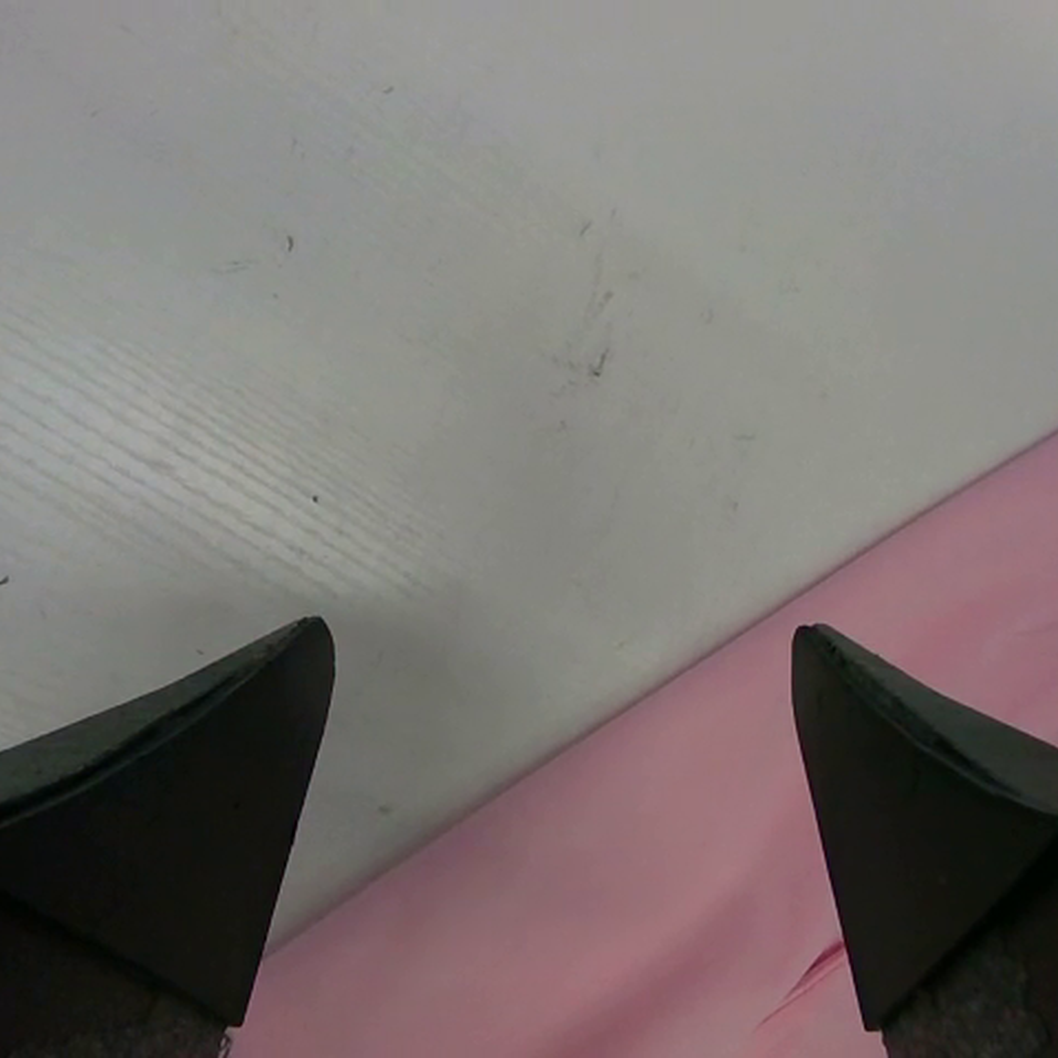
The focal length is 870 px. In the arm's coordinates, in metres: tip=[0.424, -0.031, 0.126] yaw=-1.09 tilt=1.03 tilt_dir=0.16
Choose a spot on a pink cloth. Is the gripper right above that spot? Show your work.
Pink cloth: pixel (629, 904)
Where the gripper would land: (401, 618)
Gap right in the image: about 0.076 m
Gap up in the image: about -0.092 m
Image right, in the arm's axes = (cos(yaw), sin(yaw)) = (cos(-1.09), sin(-1.09)) = (0.462, -0.887)
Image up, in the arm's axes = (-sin(yaw), cos(yaw)) = (0.887, 0.462)
Move = gap right * image right + gap up * image up = 0.076 * (0.462, -0.887) + (-0.092) * (0.887, 0.462) = (-0.046, -0.110) m
Target = tip + move = (0.424, -0.031) + (-0.046, -0.110) = (0.378, -0.141) m
Distance to move = sqrt((-0.046)^2 + (-0.110)^2) = 0.119 m
Lined up (within 0.02 m)? 0.119 >= 0.02, so no
